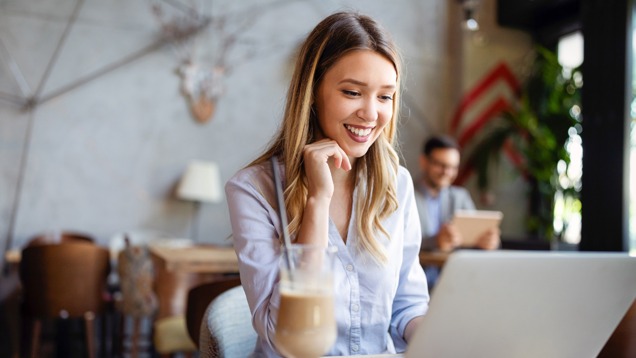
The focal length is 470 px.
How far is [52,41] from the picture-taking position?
4.16 m

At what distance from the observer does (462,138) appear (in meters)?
5.29

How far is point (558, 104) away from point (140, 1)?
161 inches

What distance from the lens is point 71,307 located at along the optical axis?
2902 millimetres

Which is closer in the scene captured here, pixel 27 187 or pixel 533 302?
pixel 533 302

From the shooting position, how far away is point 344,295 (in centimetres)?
119

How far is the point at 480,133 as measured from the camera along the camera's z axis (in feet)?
17.3

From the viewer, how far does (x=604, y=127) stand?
2.80 metres

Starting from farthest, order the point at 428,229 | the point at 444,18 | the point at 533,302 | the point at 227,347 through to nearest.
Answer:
the point at 444,18
the point at 428,229
the point at 227,347
the point at 533,302

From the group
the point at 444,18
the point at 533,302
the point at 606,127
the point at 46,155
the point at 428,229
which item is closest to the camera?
the point at 533,302

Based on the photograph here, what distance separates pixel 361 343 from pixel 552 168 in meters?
3.88

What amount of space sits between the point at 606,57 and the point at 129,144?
3.87 meters

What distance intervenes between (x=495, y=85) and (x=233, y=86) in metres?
2.92

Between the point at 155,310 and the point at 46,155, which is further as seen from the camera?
the point at 46,155

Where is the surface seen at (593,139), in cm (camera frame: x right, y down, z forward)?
(168, -24, 285)

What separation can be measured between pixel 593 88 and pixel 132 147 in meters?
3.77

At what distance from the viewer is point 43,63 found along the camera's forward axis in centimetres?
415

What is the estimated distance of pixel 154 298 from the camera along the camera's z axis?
2.91 metres

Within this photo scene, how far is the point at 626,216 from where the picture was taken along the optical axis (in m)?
2.73

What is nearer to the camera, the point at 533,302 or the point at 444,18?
the point at 533,302

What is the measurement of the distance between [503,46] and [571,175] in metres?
1.74

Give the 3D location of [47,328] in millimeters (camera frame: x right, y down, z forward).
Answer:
(-2237, 1240, 3861)

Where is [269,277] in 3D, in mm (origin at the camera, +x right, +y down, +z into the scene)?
(-106, 216, 1022)
